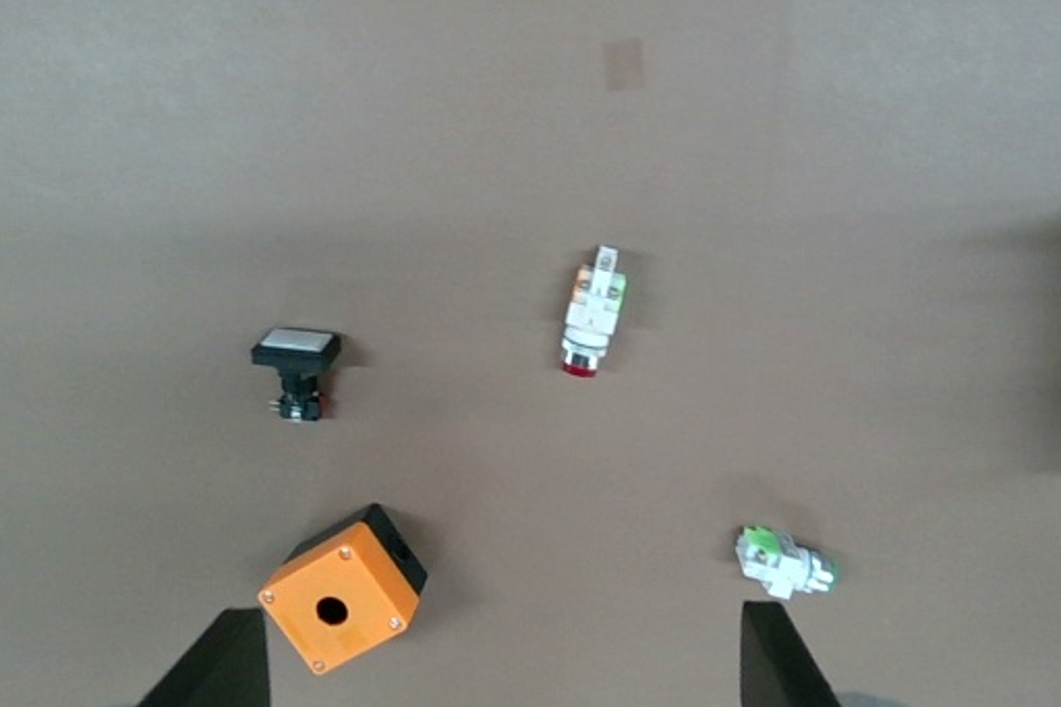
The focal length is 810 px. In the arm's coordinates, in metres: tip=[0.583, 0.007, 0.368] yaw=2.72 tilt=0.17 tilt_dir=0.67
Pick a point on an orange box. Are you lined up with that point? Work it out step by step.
Orange box: pixel (342, 591)
Going straight down, the gripper lands at: (586, 290)
Error right in the image ~ -0.159 m
Error up in the image ~ -0.194 m
Image right, in the arm's axes = (cos(yaw), sin(yaw)) = (cos(2.72), sin(2.72)) = (-0.912, 0.409)
Image up, in the arm's axes = (-sin(yaw), cos(yaw)) = (-0.409, -0.912)
Move = error right * image right + error up * image up = -0.159 * (-0.912, 0.409) + (-0.194) * (-0.409, -0.912) = (0.224, 0.112) m
Goal = tip + move = (0.583, 0.007) + (0.224, 0.112) = (0.807, 0.119) m
Length of the move = sqrt(0.224**2 + 0.112**2) = 0.250 m
Lined up (within 0.02 m)? 0.250 >= 0.02, so no
